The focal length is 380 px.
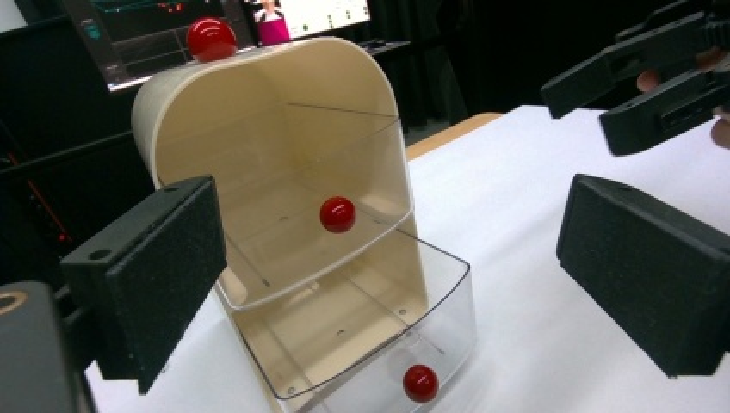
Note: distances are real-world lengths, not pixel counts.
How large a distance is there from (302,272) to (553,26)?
1.32 m

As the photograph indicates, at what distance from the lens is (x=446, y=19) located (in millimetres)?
1633

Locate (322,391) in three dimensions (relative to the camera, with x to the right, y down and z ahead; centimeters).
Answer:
(-1.9, 8.3, 16.7)

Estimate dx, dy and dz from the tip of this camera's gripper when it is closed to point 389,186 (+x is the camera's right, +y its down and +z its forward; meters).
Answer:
(0.005, -0.014, 0.108)

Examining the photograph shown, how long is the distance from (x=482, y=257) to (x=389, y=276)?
0.10 m

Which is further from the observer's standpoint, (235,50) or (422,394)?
(235,50)

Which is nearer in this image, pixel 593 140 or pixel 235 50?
pixel 235 50

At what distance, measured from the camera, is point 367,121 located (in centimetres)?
23.4

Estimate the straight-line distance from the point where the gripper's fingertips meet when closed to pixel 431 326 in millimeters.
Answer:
102

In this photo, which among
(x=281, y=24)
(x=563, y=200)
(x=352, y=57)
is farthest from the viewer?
(x=281, y=24)

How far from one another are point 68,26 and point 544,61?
6.070 ft

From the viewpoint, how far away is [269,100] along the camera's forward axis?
1.051 ft

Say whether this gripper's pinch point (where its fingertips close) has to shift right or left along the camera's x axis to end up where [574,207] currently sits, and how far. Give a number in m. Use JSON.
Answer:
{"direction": "right", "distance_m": 0.042}

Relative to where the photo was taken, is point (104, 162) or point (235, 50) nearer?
point (235, 50)

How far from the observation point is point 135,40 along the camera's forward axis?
4.603 ft

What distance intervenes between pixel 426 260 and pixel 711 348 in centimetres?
18.6

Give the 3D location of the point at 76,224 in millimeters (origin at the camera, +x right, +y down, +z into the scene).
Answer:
(-1403, 87, 1805)

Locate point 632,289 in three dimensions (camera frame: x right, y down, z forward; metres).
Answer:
(0.055, 0.017, 0.076)

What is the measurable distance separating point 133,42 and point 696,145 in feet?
5.52

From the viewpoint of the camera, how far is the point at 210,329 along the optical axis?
0.34 meters

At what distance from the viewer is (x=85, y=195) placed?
175.2 cm

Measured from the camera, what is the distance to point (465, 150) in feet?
1.89

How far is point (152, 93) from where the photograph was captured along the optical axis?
193 mm

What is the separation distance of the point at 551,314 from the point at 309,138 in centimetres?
23.1

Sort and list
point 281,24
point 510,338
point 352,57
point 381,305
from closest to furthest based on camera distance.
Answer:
point 352,57 < point 510,338 < point 381,305 < point 281,24

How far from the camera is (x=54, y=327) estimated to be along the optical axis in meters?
0.05

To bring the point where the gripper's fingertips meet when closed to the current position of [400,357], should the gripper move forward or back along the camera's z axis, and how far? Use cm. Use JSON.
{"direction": "forward", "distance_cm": 7.2}
